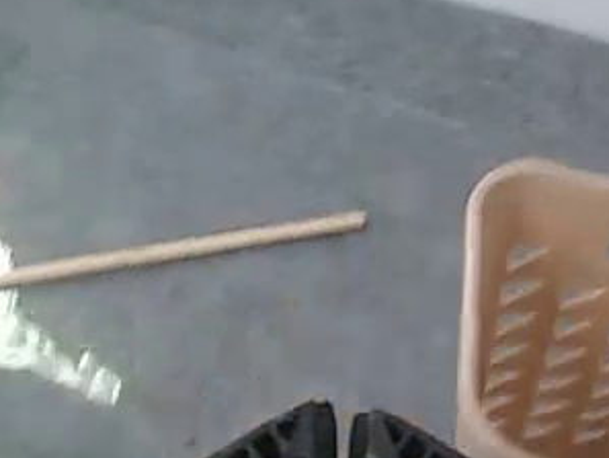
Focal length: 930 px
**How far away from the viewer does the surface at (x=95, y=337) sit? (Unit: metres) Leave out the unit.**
0.365

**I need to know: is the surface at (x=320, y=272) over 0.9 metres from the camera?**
No

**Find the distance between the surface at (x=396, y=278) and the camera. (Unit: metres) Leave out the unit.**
0.368

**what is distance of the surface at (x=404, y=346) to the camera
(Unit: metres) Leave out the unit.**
0.350

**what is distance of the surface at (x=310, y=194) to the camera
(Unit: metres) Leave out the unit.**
0.398

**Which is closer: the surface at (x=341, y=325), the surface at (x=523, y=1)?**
surface at (x=341, y=325)

